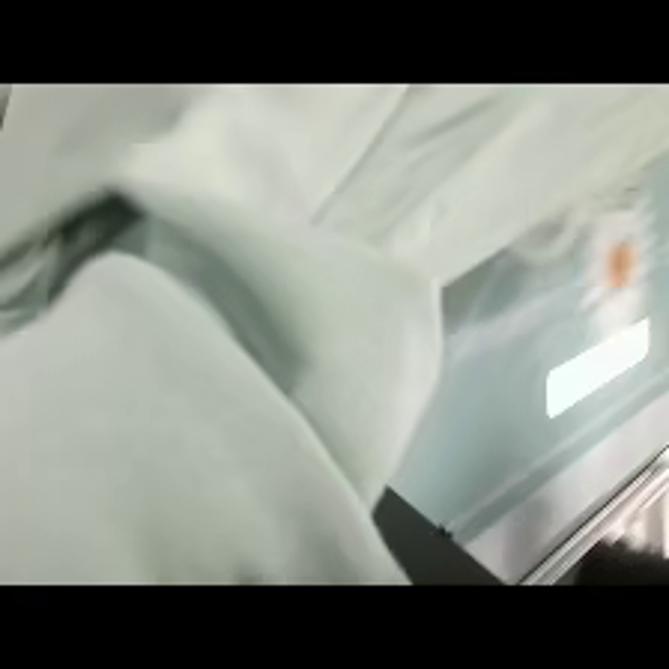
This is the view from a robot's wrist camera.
pixel column 562, row 386 depth from viewpoint: 54 cm
pixel column 527, row 479 distance from viewpoint: 51 cm
camera depth of pixel column 500, row 425: 48 cm
pixel column 574, row 183 z distance from camera: 50 cm
